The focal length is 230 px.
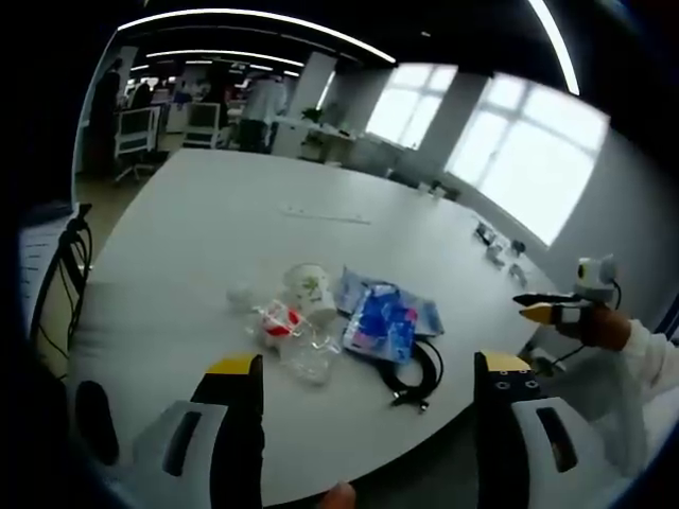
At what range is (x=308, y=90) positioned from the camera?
4.244m

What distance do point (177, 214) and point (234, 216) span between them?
0.497ft

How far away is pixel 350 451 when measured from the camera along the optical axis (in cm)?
19.5

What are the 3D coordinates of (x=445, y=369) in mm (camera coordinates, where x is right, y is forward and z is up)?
(150, 351, -194)

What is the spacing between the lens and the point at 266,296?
34.0 cm

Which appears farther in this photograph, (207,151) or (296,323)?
(207,151)

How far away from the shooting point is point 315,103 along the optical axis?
14.862 ft

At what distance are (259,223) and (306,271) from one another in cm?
24.7

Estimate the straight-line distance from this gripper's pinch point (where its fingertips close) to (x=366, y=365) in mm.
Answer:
213

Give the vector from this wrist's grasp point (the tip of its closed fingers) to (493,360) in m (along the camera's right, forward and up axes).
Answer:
(0.067, -0.036, 0.002)

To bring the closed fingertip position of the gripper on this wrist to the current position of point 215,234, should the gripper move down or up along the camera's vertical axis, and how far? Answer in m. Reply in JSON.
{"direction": "up", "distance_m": 0.105}

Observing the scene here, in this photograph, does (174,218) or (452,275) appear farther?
(452,275)

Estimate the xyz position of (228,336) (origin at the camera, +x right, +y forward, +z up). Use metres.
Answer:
(-0.181, 0.256, -0.103)

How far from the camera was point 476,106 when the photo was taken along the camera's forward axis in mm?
2259

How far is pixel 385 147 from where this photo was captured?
242.5 centimetres

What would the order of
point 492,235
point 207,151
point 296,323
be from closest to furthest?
point 296,323 < point 207,151 < point 492,235

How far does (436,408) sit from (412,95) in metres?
4.366

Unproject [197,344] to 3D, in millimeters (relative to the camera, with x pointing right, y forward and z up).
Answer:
(-215, 223, -109)

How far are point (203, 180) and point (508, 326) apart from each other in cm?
103.9

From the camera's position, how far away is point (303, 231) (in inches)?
21.01

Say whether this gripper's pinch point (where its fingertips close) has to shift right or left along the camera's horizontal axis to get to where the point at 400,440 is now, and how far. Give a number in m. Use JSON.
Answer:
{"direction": "right", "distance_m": 0.054}

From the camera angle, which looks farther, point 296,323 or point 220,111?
point 220,111

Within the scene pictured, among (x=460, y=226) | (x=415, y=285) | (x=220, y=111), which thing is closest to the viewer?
(x=415, y=285)

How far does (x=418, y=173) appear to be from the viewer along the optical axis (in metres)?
2.626

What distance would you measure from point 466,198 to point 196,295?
2939mm

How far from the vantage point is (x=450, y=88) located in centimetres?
251.9

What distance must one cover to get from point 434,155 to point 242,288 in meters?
3.312
